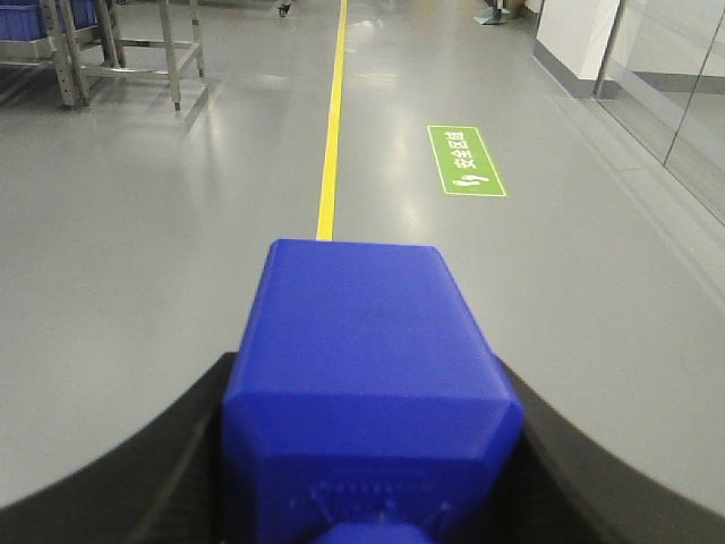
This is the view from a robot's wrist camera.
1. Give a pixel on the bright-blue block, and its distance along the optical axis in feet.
(363, 307), 0.4 ft
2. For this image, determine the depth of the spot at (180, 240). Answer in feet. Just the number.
6.4
